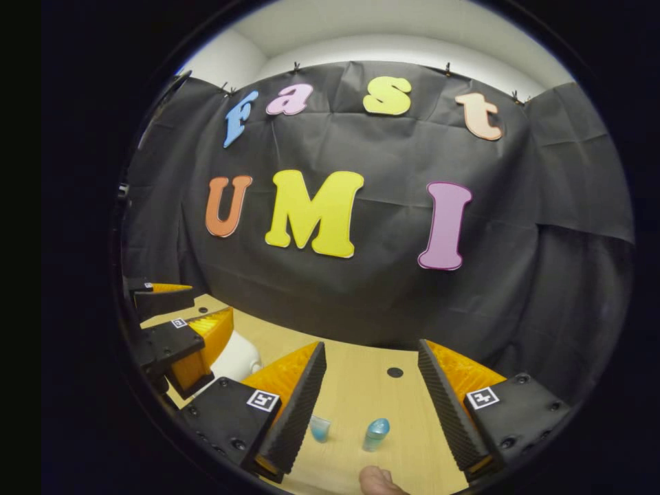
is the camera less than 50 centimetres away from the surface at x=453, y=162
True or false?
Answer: False.
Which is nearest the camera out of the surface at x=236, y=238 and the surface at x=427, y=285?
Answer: The surface at x=427, y=285.
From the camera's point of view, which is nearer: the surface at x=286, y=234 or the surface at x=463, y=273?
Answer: The surface at x=463, y=273.
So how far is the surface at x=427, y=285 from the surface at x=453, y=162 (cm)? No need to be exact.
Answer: 49 centimetres.
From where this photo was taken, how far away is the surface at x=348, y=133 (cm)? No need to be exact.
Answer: 72 centimetres.
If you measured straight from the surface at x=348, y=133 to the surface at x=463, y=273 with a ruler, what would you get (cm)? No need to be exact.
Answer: 69 centimetres.
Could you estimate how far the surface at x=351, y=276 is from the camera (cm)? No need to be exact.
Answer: 74 centimetres.
